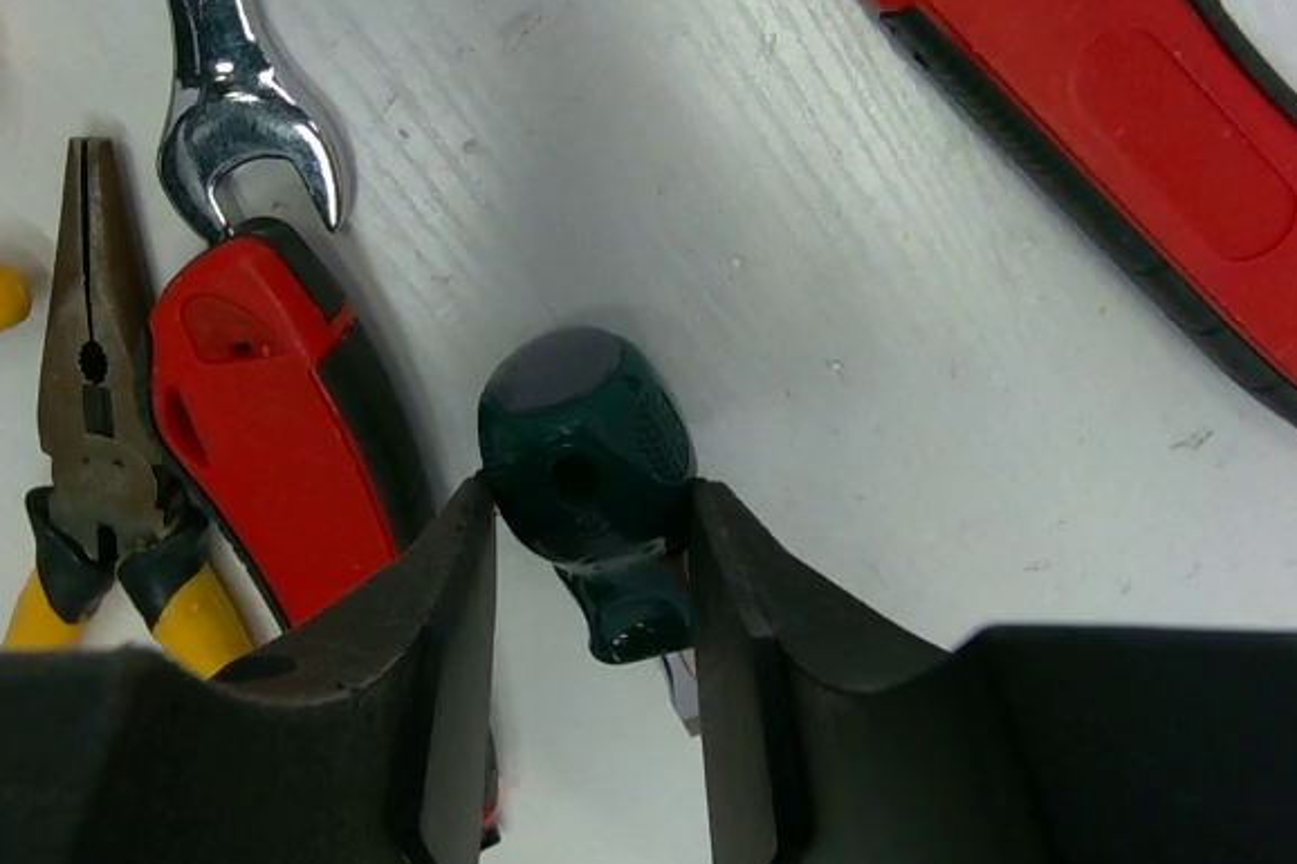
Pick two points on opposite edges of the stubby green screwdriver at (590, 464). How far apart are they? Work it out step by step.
Real span ≈ 6.1 cm
Endpoints: (526, 344), (688, 647)
Span in the image = √((688 − 526)² + (647 − 344)²) = 344 px
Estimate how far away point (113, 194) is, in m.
0.14
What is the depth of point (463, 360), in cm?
15.6
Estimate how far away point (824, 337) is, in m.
0.15
